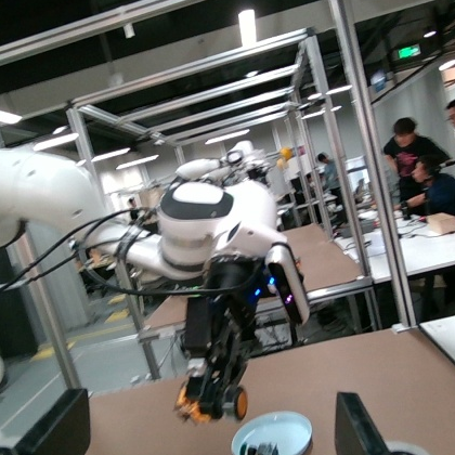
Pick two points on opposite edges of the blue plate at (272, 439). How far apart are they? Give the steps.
True size ≈ 18.5 cm
Edges: (231, 446), (312, 436)
Size in the image = √((312 − 231)² + (446 − 436)²) = 82 px
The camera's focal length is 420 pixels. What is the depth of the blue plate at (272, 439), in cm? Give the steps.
Depth = focal length × true size / size in the image = 420 × 18.5 / 82 = 94.8 cm
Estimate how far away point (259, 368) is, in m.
1.339
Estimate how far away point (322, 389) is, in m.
1.113
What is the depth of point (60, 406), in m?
0.133
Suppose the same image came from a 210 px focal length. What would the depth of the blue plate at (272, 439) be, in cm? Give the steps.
Depth = focal length × true size / size in the image = 210 × 18.5 / 82 = 47.4 cm
